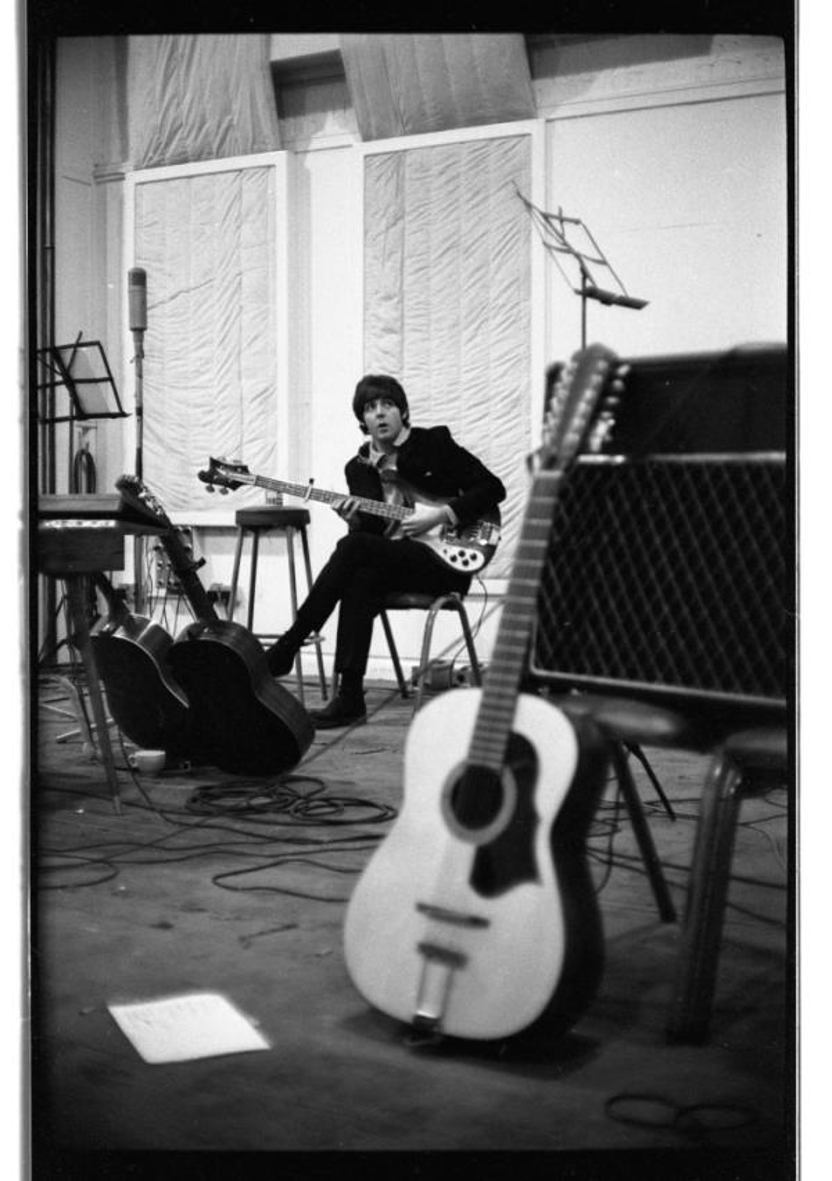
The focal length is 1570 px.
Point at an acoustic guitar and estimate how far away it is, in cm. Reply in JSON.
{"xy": [494, 817], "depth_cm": 236.7}
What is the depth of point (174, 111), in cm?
266.1
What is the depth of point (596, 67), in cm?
253.5
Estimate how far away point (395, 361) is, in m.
2.65
